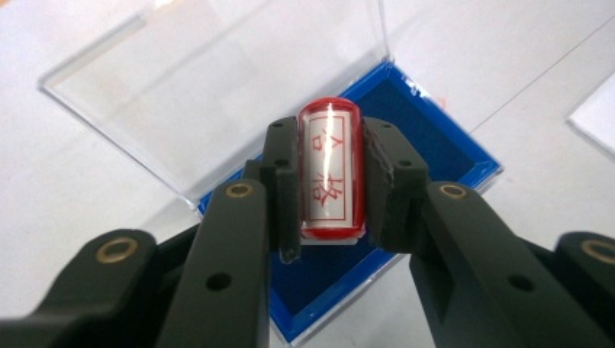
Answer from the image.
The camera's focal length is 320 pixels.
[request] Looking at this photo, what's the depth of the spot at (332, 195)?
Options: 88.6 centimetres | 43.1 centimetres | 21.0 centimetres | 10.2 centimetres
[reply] 10.2 centimetres
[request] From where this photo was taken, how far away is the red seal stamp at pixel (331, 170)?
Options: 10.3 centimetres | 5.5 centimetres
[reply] 10.3 centimetres
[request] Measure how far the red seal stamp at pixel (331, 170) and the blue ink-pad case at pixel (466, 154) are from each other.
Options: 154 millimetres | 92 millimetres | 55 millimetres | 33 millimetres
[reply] 92 millimetres
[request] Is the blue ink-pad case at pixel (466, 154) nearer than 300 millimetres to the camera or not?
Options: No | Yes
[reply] Yes
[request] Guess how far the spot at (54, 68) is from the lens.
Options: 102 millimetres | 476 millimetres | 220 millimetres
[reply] 220 millimetres
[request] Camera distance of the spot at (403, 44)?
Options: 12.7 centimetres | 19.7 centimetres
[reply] 19.7 centimetres
